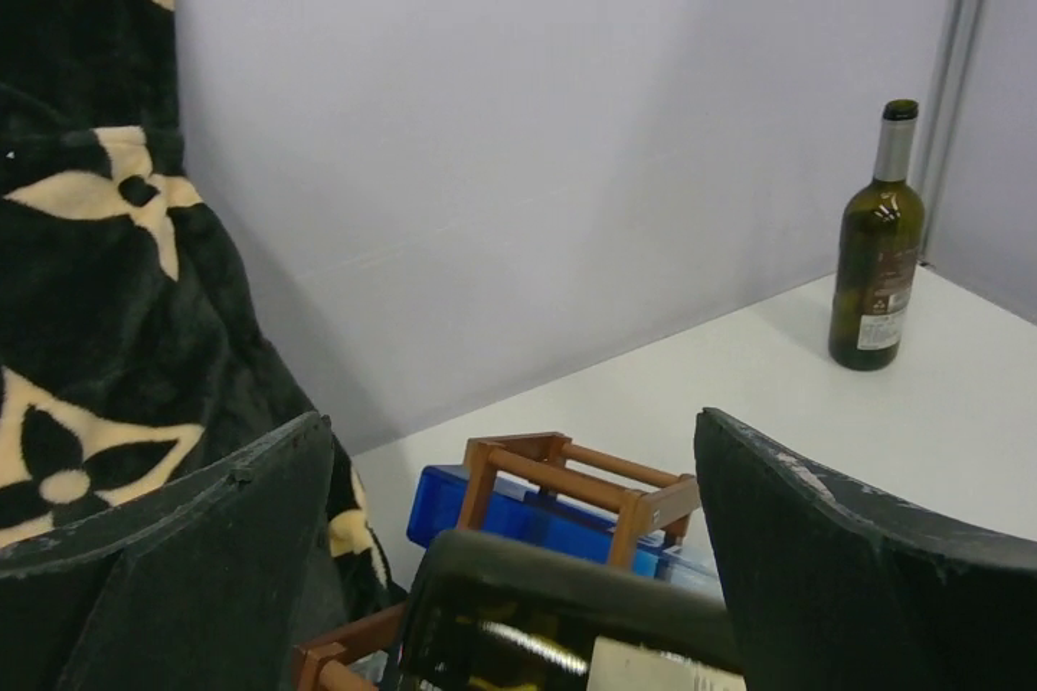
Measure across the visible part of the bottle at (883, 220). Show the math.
Real size ≈ 28.8 cm
Edge pixels: (861, 368), (901, 99)
Apparent size = √((901 − 861)² + (368 − 99)²) = 272 px
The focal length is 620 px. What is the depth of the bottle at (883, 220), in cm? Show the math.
Depth = focal length × real size / apparent size = 620 × 28.8 / 272 = 65.6 cm
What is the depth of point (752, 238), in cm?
80.8
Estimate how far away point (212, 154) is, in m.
0.557
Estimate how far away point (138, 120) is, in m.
0.470
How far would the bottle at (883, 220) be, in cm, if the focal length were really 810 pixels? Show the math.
Depth = focal length × real size / apparent size = 810 × 28.8 / 272 = 85.8 cm
